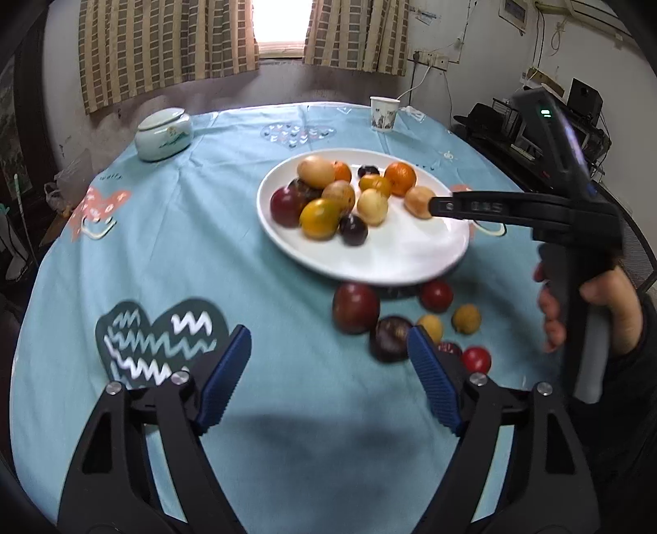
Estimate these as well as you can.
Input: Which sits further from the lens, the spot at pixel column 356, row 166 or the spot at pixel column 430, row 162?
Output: The spot at pixel column 430, row 162.
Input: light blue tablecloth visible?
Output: Yes.
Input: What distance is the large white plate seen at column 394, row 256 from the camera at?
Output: 10.4 inches.
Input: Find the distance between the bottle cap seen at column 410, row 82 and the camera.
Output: Not in this picture.
